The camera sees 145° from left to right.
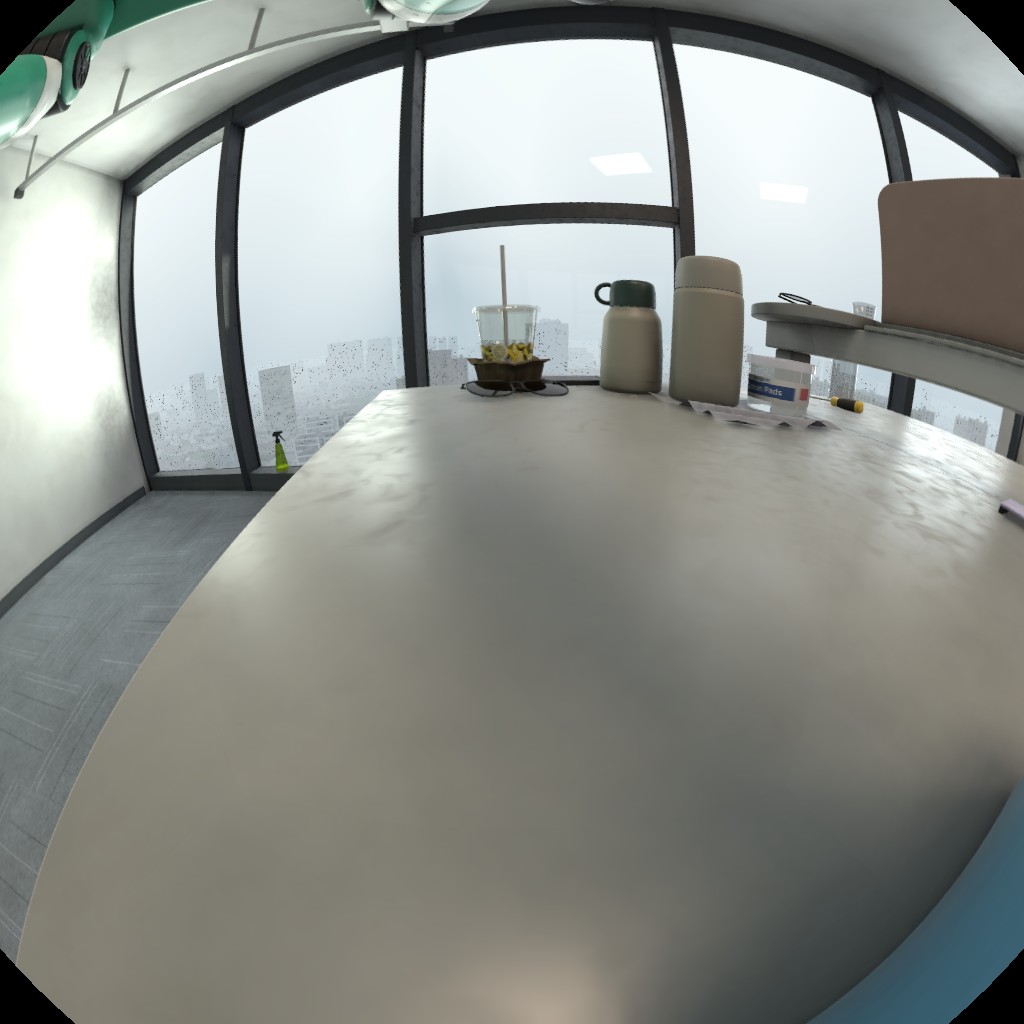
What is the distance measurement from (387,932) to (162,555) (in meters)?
2.39

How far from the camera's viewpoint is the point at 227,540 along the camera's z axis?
173.6cm

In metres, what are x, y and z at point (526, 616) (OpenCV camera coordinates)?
(0.004, 0.032, 0.121)

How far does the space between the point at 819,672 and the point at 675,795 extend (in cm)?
6.1

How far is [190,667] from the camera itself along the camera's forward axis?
0.300ft

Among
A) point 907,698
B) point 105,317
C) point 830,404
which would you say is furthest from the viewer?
point 105,317

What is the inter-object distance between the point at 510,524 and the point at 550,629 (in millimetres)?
71

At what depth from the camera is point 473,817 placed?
63 millimetres

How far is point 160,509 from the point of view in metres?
2.15

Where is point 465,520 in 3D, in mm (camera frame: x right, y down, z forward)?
(-21, 4, 184)

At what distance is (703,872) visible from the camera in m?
0.05

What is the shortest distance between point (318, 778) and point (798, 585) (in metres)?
0.16

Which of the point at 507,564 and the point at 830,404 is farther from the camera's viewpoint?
the point at 830,404

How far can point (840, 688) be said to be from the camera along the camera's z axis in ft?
0.26

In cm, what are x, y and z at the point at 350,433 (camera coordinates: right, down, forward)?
(-15.4, -7.5, 36.1)

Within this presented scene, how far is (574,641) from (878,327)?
1.702ft

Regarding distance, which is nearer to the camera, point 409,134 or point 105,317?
point 409,134

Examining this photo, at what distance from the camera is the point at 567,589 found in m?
0.13

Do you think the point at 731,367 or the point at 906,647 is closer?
the point at 906,647

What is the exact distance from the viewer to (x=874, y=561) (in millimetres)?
133

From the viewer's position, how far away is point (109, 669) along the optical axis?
84.4 centimetres

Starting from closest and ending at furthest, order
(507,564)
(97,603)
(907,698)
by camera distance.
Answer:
(907,698) → (507,564) → (97,603)

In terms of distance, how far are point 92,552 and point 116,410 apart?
1254 mm
